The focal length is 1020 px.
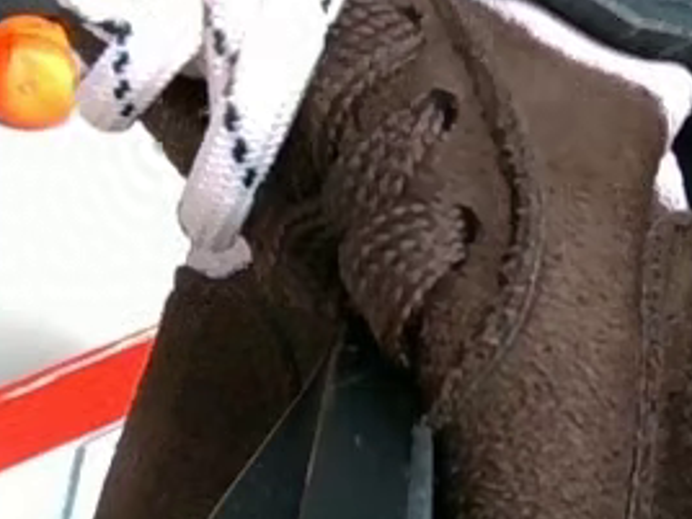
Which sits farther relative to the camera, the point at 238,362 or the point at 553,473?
the point at 238,362

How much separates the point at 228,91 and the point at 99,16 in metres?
0.011

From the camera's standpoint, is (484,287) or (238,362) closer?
(484,287)

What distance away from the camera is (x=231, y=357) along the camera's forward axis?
0.095 meters

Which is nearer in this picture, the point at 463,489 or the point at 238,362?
the point at 463,489

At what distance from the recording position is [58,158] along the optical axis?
445 mm

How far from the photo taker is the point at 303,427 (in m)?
0.072

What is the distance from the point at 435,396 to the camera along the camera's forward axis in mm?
68

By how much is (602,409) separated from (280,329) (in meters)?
0.032

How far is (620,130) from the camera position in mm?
74

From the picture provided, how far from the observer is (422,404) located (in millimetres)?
69

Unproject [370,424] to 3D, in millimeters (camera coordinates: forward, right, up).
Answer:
(68, 2, -11)

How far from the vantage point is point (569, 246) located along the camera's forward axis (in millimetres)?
70

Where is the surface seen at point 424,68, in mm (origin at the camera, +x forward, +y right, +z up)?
(75, 6, 14)

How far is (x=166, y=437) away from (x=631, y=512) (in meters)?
0.051

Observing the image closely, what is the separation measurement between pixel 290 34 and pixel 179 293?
0.104 feet

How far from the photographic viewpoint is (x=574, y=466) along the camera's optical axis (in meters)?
0.065

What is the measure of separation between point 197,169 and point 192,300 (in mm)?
20

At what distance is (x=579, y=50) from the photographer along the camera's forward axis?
0.088 metres

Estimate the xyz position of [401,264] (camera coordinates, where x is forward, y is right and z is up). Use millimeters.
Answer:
(70, 4, 0)
